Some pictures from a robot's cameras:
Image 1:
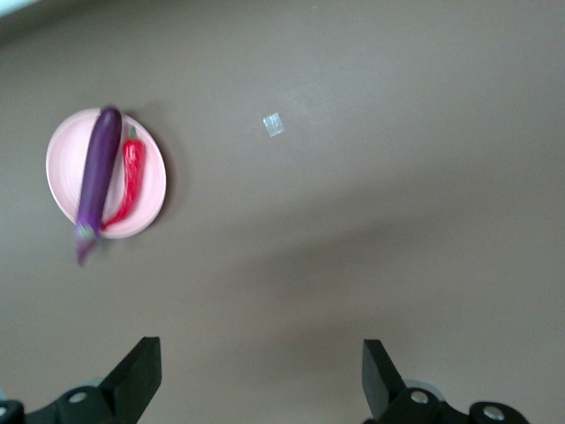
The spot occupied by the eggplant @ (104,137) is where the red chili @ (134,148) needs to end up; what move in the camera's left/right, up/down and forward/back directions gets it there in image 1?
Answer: 3cm to the left, 1cm up, 3cm back
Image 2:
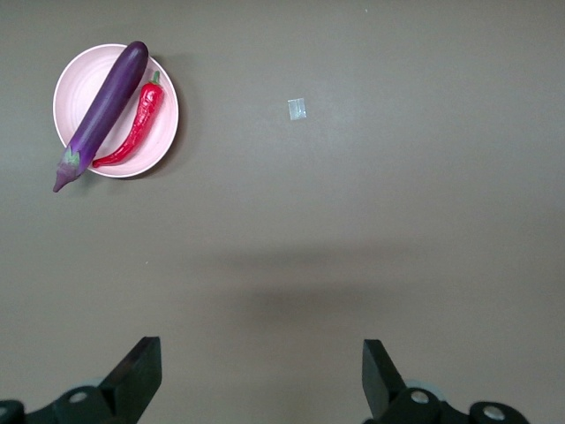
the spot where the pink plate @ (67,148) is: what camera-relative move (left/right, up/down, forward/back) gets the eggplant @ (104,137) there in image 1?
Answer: 9cm to the left, 0cm down, 6cm forward
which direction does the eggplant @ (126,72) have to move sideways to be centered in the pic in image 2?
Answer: Right
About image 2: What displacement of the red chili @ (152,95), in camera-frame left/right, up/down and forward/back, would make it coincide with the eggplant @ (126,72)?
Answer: 2cm to the left, 2cm up, 3cm back
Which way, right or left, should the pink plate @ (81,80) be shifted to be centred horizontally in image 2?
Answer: Right
